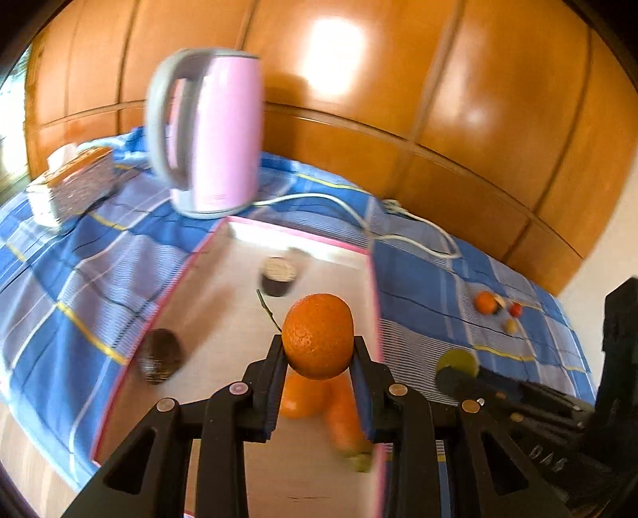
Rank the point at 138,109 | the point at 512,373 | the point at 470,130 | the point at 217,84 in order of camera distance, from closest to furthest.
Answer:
the point at 217,84, the point at 512,373, the point at 470,130, the point at 138,109

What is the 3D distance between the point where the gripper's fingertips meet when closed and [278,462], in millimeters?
98

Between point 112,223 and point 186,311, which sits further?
point 112,223

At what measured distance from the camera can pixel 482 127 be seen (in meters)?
0.34

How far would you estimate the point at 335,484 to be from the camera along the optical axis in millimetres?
128

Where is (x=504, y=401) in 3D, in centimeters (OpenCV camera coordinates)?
(9.9, 6.5, 8.8)

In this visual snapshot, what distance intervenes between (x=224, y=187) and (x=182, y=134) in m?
0.10

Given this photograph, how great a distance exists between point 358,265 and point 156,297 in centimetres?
23.6

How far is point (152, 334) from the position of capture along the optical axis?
0.473ft

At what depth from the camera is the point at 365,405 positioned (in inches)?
2.99

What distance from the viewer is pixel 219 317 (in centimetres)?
21.1

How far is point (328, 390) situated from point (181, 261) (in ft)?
0.69

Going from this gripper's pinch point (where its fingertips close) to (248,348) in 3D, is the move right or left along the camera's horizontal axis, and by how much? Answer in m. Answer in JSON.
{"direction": "left", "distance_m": 0.058}

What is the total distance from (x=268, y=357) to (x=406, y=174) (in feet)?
1.58

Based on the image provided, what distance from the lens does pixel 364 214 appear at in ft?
1.47

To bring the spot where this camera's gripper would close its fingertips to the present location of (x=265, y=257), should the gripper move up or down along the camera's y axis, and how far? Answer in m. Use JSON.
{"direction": "up", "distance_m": 0.059}

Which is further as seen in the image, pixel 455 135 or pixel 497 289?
pixel 497 289

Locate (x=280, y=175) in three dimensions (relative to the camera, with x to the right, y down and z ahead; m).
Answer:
(-0.073, -0.209, 0.466)

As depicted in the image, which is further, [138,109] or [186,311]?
[138,109]

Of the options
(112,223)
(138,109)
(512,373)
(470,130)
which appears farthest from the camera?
(138,109)

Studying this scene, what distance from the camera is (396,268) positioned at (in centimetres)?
33.3

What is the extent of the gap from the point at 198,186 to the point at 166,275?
129mm

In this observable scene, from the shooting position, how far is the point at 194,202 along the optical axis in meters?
0.30

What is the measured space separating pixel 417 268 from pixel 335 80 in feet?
1.23

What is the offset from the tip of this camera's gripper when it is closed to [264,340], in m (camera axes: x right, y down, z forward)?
(-0.045, 0.021, 0.078)

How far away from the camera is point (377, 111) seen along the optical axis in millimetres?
380

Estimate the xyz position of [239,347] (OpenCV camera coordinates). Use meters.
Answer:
(-0.066, 0.060, 0.196)
